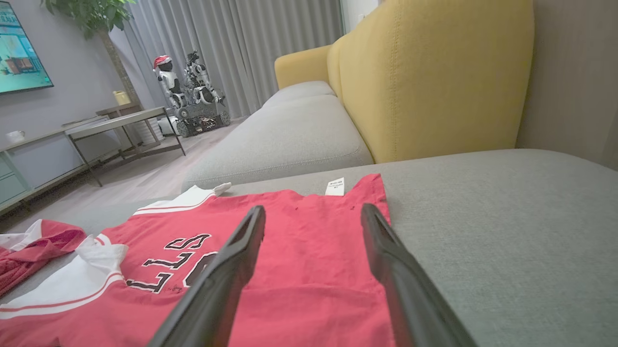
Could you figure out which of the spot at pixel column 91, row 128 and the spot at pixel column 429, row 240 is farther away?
My answer is the spot at pixel column 91, row 128.
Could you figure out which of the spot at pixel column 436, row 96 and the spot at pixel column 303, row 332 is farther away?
My answer is the spot at pixel column 436, row 96.
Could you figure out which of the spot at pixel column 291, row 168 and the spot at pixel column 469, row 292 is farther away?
My answer is the spot at pixel column 291, row 168.
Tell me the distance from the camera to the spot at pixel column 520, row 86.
I'd estimate 48.6 centimetres.
